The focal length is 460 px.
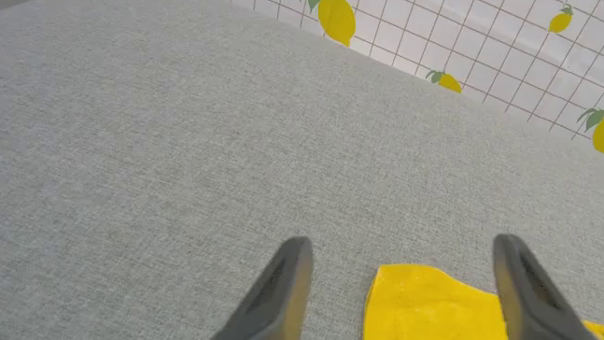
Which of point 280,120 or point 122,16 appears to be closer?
point 280,120

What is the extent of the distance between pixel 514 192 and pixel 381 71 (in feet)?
0.561

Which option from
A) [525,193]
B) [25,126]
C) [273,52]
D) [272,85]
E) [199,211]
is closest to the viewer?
[199,211]

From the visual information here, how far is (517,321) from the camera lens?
0.078 m

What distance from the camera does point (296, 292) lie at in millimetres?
96

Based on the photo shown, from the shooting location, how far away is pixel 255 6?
970mm

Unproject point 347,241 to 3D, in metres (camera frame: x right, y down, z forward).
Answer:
(0.022, 0.033, 0.212)

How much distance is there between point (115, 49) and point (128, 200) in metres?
0.144

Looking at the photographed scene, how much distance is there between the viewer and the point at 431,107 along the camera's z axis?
0.352 metres

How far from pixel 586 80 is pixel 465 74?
8.91 inches

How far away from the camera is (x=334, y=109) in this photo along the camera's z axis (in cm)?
30.8

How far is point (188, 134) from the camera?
10.20 inches

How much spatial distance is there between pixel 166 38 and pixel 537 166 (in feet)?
0.907

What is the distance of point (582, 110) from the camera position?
2.685 feet

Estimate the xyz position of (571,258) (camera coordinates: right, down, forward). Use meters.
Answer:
(0.151, 0.048, 0.231)

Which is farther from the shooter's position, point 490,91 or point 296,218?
point 490,91

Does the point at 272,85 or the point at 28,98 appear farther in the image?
the point at 272,85

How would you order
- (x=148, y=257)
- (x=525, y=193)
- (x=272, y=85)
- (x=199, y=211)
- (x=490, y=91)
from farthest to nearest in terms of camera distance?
1. (x=490, y=91)
2. (x=272, y=85)
3. (x=525, y=193)
4. (x=199, y=211)
5. (x=148, y=257)

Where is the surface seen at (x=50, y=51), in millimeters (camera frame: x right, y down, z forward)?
(-148, -70, 308)

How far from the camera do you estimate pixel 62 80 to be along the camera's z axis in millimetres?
283

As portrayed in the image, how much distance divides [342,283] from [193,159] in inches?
4.00

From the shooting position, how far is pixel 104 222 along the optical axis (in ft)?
0.669

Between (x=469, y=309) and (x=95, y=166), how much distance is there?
0.183 m
